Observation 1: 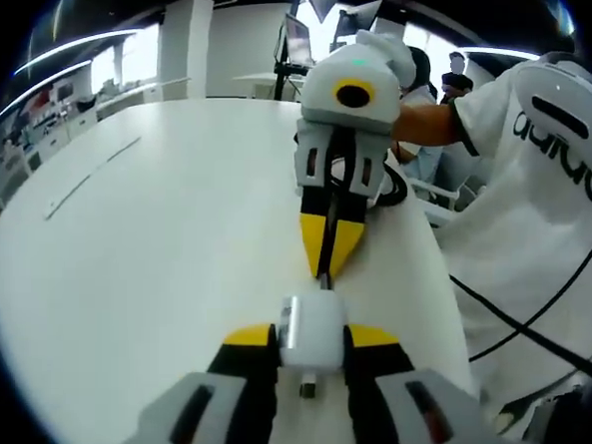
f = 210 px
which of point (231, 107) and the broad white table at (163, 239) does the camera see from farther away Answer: Point (231, 107), it's more distant.
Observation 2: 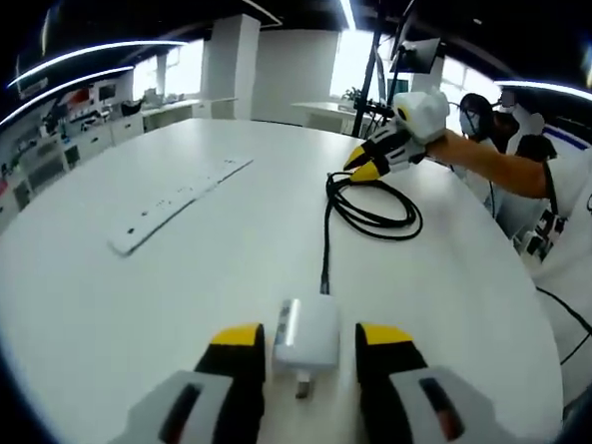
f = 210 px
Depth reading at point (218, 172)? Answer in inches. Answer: Roughly 13.4 in.
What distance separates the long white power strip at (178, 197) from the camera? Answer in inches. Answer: Estimated at 10.4 in.
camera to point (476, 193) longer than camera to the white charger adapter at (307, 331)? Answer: Yes
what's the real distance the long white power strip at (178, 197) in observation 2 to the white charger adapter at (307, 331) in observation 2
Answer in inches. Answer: Around 10.2 in, point to point.
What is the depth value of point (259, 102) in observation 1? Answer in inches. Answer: 24.6 in or so.
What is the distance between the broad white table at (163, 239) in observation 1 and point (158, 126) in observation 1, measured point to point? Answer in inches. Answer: 16.9 in or so.
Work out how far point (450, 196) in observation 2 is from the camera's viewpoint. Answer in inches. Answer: Its depth is about 15.3 in.
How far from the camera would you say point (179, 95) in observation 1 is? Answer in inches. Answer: 113.5 in or so.
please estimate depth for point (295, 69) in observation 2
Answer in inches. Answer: Roughly 150.4 in.
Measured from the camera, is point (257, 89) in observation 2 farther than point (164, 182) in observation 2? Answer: Yes
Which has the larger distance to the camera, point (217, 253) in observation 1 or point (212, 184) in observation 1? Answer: Point (212, 184) in observation 1 is further.
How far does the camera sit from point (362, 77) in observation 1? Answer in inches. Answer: Close to 4.1 in.
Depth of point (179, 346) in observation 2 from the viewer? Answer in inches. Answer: 4.4 in from the camera.
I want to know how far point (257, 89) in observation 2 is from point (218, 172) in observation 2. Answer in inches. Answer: Straight line: 198.0 in.
